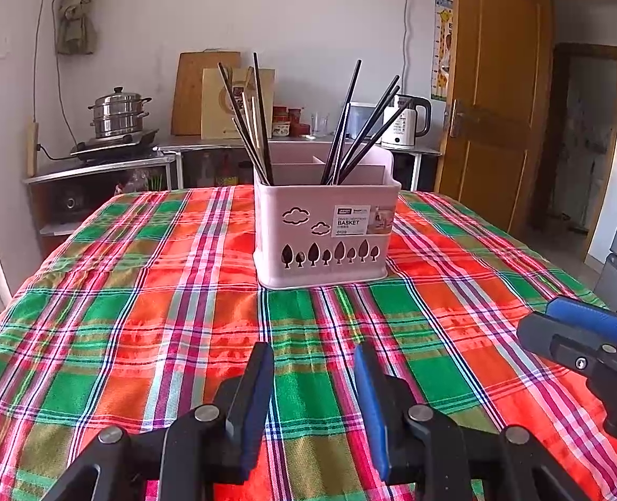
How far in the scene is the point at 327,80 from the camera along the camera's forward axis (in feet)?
5.019

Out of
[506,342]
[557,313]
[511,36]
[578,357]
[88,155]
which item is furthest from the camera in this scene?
[511,36]

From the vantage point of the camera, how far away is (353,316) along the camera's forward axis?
295mm

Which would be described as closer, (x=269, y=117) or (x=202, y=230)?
(x=202, y=230)

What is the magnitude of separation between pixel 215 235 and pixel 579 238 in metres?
3.834

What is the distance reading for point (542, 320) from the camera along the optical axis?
116 mm

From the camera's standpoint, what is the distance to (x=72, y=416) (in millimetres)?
165

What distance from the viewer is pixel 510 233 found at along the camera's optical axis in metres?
1.738

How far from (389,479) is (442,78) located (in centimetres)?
202.9

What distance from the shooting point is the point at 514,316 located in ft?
0.986

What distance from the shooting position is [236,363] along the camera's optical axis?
237 millimetres

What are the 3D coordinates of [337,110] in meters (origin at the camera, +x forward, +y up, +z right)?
(1.601, 0.741, 0.149)

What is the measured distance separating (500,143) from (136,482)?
1816 mm

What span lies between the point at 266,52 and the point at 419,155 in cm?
91.7

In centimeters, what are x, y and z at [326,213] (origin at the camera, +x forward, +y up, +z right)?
(31.6, 3.6, 1.7)

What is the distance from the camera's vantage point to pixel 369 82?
1565 mm

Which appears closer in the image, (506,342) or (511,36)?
(506,342)

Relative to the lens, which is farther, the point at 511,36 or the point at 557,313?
the point at 511,36

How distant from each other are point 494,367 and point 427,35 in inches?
74.83

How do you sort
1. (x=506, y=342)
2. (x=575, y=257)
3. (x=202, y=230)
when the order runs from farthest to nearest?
(x=575, y=257) > (x=202, y=230) > (x=506, y=342)

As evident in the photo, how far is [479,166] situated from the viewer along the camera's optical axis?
143.5 cm

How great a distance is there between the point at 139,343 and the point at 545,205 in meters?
3.651

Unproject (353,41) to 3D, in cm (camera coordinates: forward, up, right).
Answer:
(145.2, 110.8, 22.6)
